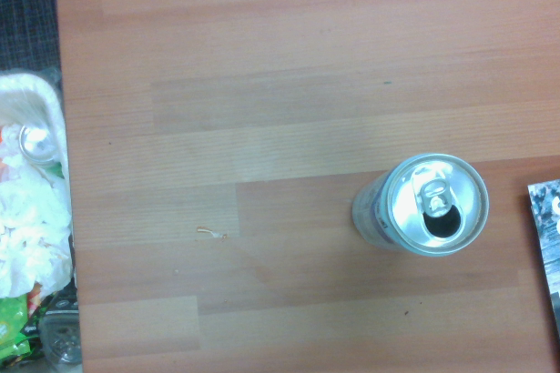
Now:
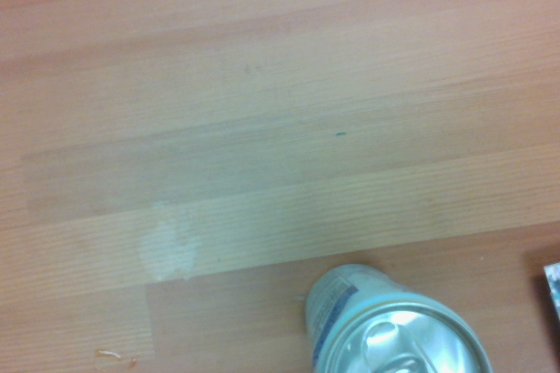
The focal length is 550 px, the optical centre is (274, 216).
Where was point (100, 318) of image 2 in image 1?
[202, 205]
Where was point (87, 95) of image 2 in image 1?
[202, 41]
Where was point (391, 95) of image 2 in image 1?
[425, 57]
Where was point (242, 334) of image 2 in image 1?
[304, 223]
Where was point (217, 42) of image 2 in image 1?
[300, 9]
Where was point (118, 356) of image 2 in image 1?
[213, 233]
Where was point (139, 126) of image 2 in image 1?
[239, 67]
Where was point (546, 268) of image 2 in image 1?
[529, 187]
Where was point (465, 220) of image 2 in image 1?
[473, 152]
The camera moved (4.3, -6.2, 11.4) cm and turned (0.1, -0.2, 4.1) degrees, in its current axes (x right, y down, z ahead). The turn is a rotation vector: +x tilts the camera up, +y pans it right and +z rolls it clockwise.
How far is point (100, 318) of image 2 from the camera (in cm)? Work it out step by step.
In image 1: (202, 205)
Lens distortion: small
With the camera's turn undone = (202, 205) rotated by (-0.1, 0.2, -4.1) degrees = (203, 211)
Parallax in y = 211 − 318 = -107 px
Pixels from centre = 211 − 216 = -5 px
Depth = (focal length × move down − pixels from centre × move ahead) / parallax = (550 × (-6.2) − (-5) × 11.4) / (-107) = (-3410 − (-57)) / (-107) = -3353 / (-107) = 31.3 cm
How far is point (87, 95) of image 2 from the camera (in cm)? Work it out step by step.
In image 1: (202, 41)
Lens distortion: small
With the camera's turn undone = (202, 41) rotated by (-0.1, 0.2, -4.1) degrees = (192, 48)
Parallax in x = 192 − 87 = 105 px
Pixels from centre = 192 − 274 = -82 px
Depth = (focal length × move right − pixels from centre × move ahead) / parallax = (550 × 4.3 − (-82) × 11.4) / 105 = (2365 − (-934.8)) / 105 = 3299.8 / 105 = 31.4 cm
